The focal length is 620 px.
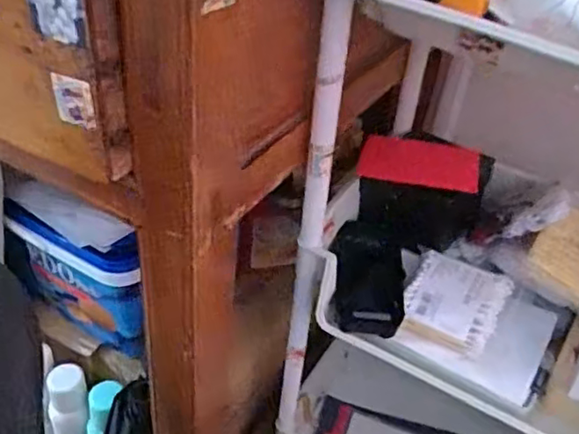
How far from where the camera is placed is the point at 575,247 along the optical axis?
0.48m

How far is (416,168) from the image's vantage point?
51.7 centimetres

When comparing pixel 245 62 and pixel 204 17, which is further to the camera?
pixel 245 62

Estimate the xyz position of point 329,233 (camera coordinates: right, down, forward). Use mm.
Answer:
(33, 13, 510)

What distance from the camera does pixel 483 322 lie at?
460 millimetres

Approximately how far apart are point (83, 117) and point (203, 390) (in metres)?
0.24

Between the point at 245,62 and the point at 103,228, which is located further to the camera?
the point at 103,228

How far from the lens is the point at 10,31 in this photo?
0.30 m

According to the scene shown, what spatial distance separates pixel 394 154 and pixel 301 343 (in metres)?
0.18

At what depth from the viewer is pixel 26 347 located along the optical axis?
62.0cm

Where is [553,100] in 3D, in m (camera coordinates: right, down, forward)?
(0.318, -0.140, 0.748)

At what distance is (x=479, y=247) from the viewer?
1.724 ft

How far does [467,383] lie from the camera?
45.5 cm

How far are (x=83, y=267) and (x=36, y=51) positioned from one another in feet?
0.89

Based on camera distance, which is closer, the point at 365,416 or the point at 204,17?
the point at 204,17

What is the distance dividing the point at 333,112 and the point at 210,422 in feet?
0.85

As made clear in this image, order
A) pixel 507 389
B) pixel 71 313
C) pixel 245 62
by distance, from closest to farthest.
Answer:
pixel 245 62 < pixel 507 389 < pixel 71 313

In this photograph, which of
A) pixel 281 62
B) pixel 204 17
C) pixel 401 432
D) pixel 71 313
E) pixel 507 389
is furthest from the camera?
pixel 401 432

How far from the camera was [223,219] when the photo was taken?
35.8 centimetres

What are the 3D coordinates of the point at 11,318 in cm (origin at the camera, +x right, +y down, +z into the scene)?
(-27.5, 10.1, 61.2)

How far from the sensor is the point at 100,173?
32.1 cm

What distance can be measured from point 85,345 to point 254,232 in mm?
214

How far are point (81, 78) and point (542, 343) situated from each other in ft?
1.24
